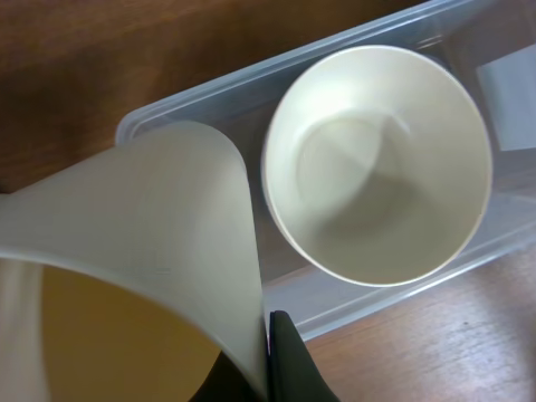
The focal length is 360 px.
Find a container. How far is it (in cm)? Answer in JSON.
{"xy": [488, 38], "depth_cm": 29.8}
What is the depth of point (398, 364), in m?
0.37
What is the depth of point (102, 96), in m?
0.32
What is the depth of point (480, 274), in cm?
37.1
